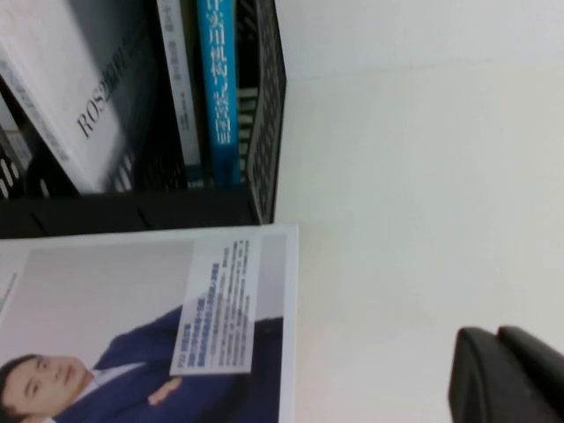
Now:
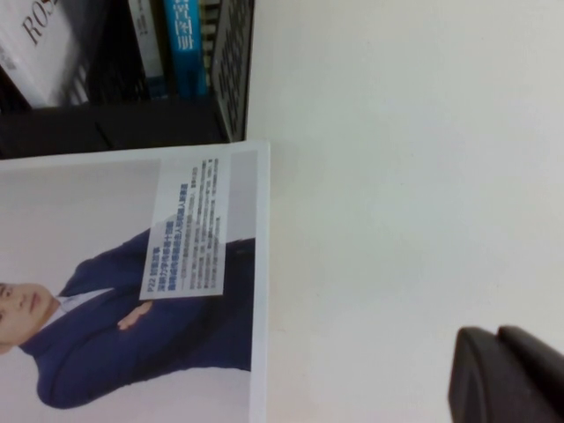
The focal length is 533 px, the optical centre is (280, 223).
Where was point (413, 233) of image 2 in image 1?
[437, 316]
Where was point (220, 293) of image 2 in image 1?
[248, 370]
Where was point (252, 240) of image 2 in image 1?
[280, 319]
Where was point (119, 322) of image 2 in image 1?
[149, 397]
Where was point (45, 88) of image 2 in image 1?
[93, 176]
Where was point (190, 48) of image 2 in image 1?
[228, 142]
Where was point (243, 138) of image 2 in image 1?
[272, 221]
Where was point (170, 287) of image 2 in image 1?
[199, 363]
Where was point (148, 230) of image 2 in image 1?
[180, 306]
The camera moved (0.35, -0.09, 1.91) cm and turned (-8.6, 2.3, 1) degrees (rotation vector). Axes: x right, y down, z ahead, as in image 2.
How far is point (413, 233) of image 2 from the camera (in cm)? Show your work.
Match in image 1: (437, 316)
Lens distortion: small
With the camera's turn undone = (437, 316) rotated by (8.6, -2.3, -1) degrees = (413, 232)
Parallax in y = 232 - 233 = -1 px, too small to triangulate
Depth ≈ 37.6 cm
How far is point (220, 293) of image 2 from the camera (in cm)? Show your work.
Match in image 1: (248, 370)
Lens distortion: small
With the camera's turn undone = (248, 370) rotated by (8.6, -2.3, -1) degrees = (229, 288)
Parallax in x = 229 - 220 = 9 px, too small to triangulate
Depth ≈ 31.8 cm
